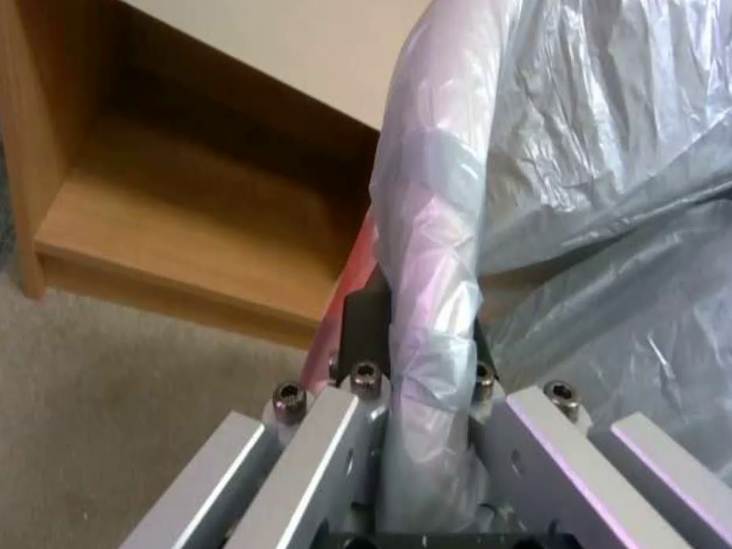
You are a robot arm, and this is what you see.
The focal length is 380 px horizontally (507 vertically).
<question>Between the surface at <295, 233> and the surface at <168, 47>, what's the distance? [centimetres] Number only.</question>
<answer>27.7</answer>
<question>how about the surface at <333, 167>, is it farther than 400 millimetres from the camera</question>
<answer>yes</answer>
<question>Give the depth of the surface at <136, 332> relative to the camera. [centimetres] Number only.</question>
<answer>43.3</answer>
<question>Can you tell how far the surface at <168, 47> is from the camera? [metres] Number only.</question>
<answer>0.551</answer>
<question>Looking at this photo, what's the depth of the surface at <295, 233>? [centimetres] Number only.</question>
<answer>53.8</answer>
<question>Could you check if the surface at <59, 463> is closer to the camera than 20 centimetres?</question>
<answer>no</answer>
